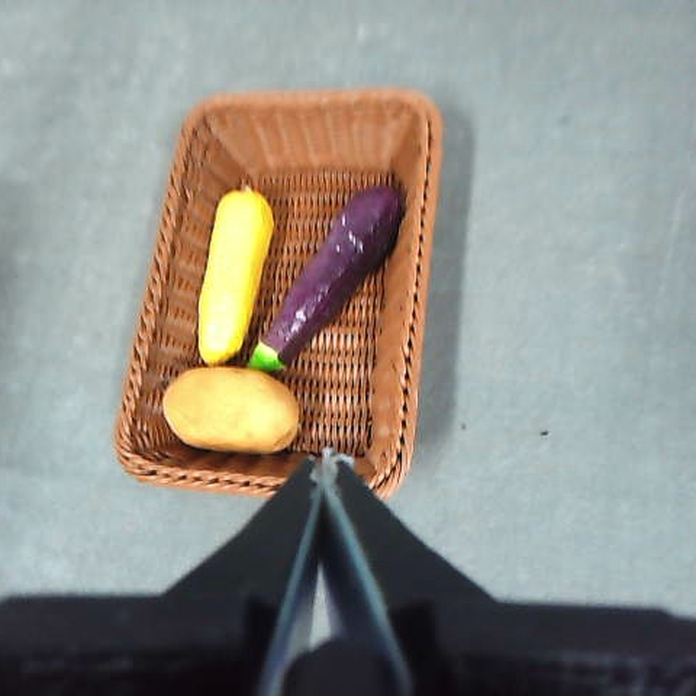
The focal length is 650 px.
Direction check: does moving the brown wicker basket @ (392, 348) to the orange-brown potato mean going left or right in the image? left
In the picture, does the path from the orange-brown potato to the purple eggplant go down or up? up
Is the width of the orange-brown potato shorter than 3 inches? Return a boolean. true
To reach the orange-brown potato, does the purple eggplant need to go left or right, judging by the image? left
